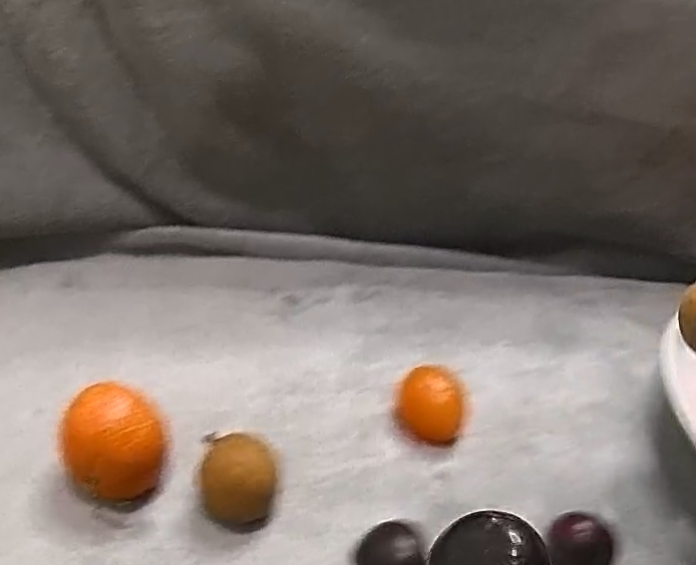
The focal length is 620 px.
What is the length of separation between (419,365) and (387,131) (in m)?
0.113

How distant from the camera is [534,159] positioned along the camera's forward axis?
29.1cm

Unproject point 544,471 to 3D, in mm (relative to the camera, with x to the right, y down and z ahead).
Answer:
(68, 66, 201)

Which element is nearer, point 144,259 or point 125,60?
point 125,60

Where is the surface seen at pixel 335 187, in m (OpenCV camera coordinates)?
(-0.007, -0.048, 0.309)

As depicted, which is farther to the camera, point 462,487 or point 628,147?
point 628,147

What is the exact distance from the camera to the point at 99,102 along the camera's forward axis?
0.279 meters

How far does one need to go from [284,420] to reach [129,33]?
0.633ft

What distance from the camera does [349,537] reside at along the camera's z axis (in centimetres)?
17.6

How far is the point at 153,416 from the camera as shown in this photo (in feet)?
0.611

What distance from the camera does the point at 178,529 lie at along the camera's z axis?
175 mm

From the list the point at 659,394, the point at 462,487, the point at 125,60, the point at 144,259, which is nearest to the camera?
the point at 462,487

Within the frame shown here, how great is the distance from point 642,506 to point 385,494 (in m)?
0.092

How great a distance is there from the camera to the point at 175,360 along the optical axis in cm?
24.0

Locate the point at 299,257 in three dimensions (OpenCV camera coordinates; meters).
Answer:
(-0.025, -0.013, 0.320)

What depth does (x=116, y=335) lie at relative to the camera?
0.252 meters

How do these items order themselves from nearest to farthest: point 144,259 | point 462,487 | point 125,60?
1. point 462,487
2. point 125,60
3. point 144,259

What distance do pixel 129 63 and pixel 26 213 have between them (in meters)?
0.088

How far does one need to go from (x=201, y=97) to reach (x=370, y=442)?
0.583 ft

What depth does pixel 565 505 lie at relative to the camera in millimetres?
188

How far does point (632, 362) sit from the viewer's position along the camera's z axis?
0.847 feet

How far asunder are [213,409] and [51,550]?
0.257 ft

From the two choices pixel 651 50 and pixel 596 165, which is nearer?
pixel 651 50
